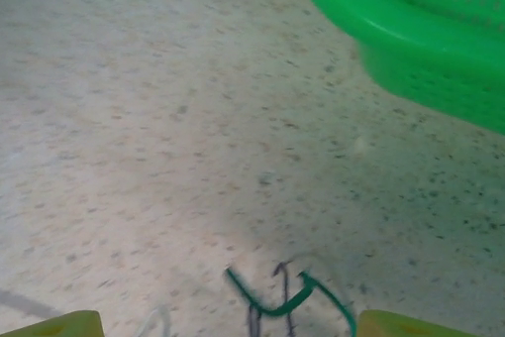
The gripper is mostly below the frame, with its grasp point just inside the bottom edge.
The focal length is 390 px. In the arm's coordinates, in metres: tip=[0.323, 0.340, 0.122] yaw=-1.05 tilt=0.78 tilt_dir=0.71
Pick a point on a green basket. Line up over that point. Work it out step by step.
Green basket: at (443, 18)
Spot straight below the gripper: (268, 317)
Gap right in the picture ≈ 0.062 m
Gap up in the picture ≈ 0.082 m
Picture right, in the arm's axes = (cos(yaw), sin(yaw)) = (cos(-1.05), sin(-1.05)) = (0.498, -0.867)
Picture up, in the arm's axes = (-sin(yaw), cos(yaw)) = (0.867, 0.498)
Move = gap right × picture right + gap up × picture up = 0.062 × (0.498, -0.867) + 0.082 × (0.867, 0.498) = (0.102, -0.013) m
New position = tip + move = (0.323, 0.340) + (0.102, -0.013) = (0.425, 0.327) m
Length of the move = √(0.102² + (-0.013)²) = 0.103 m
Lined up before the move (within 0.02 m)? 0.103 ≥ 0.02, so no
